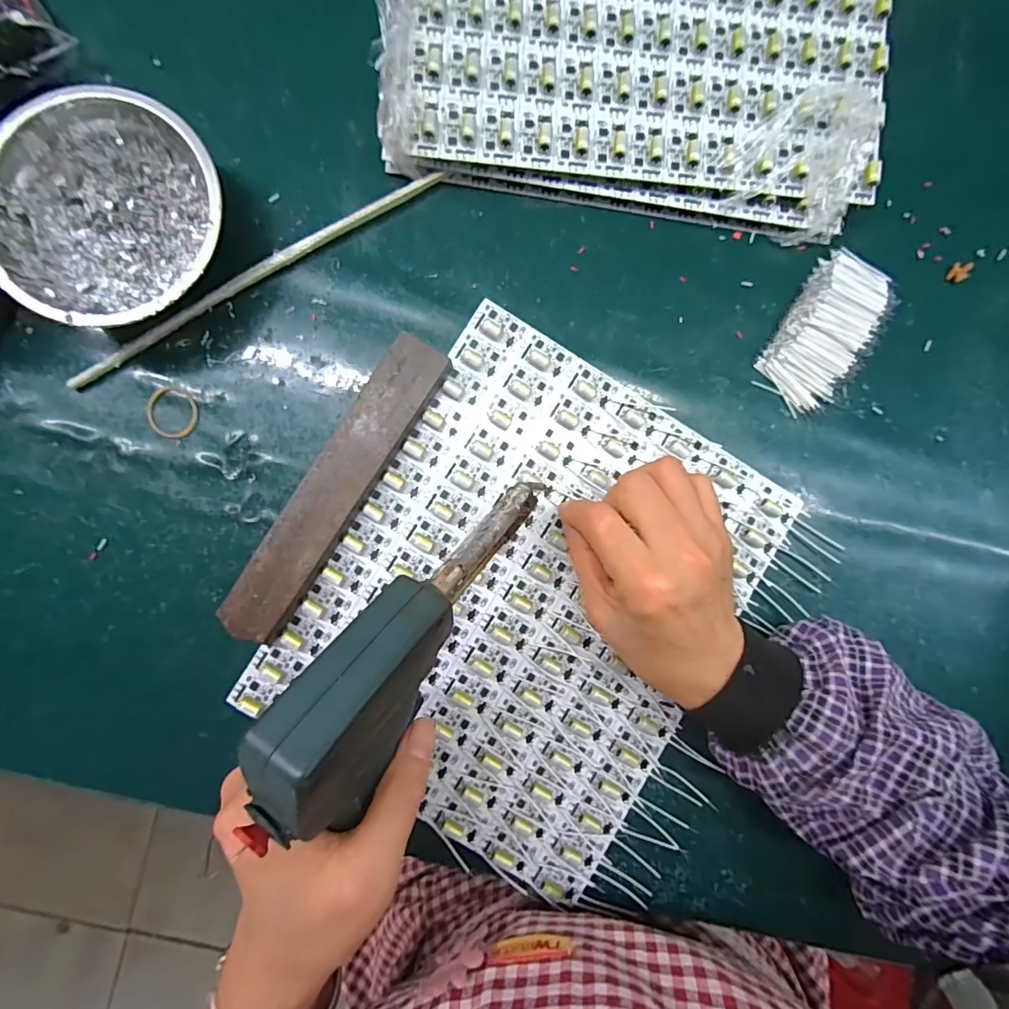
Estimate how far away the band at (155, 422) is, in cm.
28.1
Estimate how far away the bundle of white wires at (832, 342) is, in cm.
30.0
